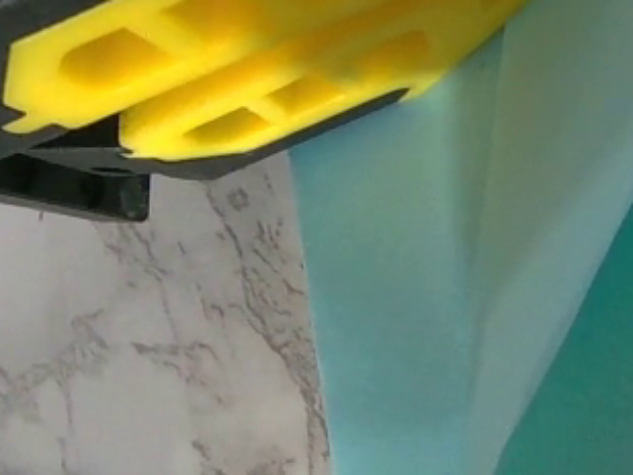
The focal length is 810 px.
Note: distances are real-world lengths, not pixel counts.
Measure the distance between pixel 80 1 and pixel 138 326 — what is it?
0.344 ft

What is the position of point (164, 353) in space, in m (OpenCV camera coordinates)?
(-0.028, 0.022, 0.157)

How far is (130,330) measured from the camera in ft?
0.55

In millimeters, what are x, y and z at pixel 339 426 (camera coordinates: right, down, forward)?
(3, 28, 118)

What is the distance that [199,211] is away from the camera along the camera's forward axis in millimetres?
154

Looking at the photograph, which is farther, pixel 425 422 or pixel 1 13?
pixel 425 422

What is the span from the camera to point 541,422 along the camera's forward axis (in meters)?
0.09

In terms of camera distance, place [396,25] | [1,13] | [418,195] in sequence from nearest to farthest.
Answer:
[1,13], [396,25], [418,195]

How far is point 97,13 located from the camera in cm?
7.0

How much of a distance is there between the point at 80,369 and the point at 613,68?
0.13 meters

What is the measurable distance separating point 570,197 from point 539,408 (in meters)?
0.03

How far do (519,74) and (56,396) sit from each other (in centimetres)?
13.4

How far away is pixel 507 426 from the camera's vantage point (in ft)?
0.31

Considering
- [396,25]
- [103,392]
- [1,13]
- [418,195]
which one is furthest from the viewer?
[103,392]

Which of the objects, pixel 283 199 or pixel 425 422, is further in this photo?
pixel 283 199

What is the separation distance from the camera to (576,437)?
0.286ft

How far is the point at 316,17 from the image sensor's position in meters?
0.08

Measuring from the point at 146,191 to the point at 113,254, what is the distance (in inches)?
1.52

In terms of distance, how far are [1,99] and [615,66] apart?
0.06 m

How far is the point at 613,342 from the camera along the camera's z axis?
0.09 metres

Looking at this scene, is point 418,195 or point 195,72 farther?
point 418,195

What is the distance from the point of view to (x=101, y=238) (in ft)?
0.59

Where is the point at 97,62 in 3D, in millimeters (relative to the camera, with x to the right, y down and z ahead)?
(-20, -16, 81)
